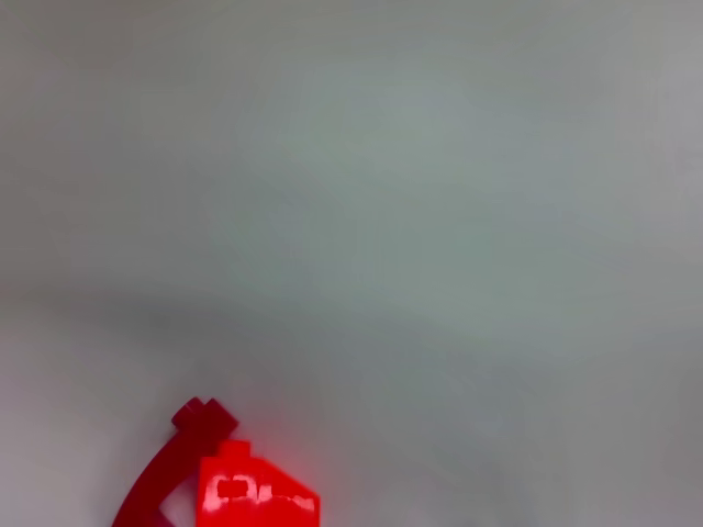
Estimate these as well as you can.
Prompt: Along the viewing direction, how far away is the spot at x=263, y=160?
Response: 20.5 centimetres

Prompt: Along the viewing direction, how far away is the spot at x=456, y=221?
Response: 20.6 centimetres

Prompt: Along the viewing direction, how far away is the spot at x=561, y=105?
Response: 21.9 centimetres

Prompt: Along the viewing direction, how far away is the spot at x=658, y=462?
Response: 19.5 centimetres

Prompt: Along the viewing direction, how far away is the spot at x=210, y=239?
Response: 19.7 centimetres

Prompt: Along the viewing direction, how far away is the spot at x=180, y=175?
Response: 20.1 centimetres

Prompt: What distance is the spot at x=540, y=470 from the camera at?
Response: 19.2 centimetres

